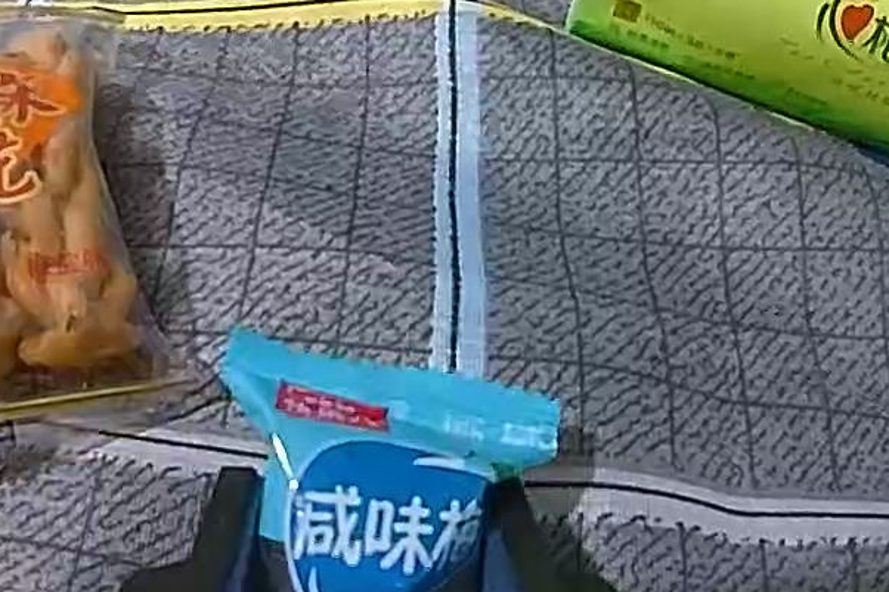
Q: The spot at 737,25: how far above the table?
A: 2.3 cm
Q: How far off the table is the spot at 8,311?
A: 1.7 cm
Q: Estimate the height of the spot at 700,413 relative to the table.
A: 0.0 cm
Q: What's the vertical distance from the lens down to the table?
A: 12.3 cm
